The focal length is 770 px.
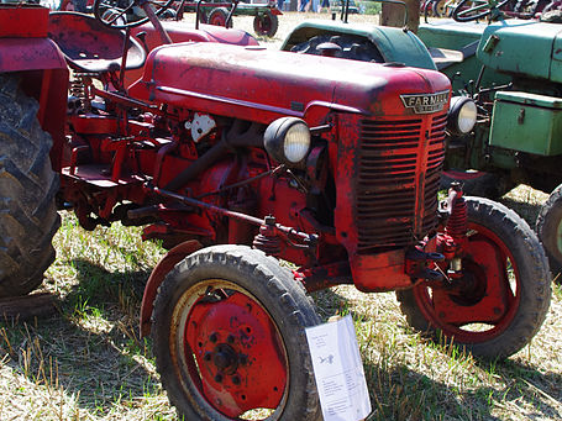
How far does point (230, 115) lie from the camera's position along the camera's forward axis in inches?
130

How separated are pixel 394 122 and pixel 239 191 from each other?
30.1 inches

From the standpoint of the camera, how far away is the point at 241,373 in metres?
2.76

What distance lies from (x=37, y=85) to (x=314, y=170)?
65.4 inches

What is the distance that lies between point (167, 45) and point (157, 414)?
179 cm

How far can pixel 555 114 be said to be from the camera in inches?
201

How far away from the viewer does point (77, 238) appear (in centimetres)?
487

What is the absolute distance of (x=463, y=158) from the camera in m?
5.85

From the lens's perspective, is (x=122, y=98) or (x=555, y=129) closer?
(x=122, y=98)

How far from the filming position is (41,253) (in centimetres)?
351

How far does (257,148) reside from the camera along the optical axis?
3271 millimetres

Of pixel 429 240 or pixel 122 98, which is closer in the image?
pixel 429 240

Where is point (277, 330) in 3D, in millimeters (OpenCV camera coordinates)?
(-14, 407, 2637)

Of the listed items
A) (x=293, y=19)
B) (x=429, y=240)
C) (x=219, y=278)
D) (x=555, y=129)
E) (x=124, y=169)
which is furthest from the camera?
(x=293, y=19)

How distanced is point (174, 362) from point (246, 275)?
55cm

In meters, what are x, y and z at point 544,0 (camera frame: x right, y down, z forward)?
(2.84, -2.27, 8.47)

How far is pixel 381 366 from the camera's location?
3458 millimetres

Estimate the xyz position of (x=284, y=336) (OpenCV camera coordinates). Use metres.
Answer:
(0.01, 0.41, 2.54)

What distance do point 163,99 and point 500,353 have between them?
192cm

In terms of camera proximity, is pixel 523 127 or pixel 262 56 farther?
pixel 523 127

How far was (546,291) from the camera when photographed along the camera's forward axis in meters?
3.39

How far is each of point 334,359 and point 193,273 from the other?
0.64 meters

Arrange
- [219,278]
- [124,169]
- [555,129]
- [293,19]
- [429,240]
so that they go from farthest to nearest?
[293,19] > [555,129] > [124,169] > [429,240] > [219,278]
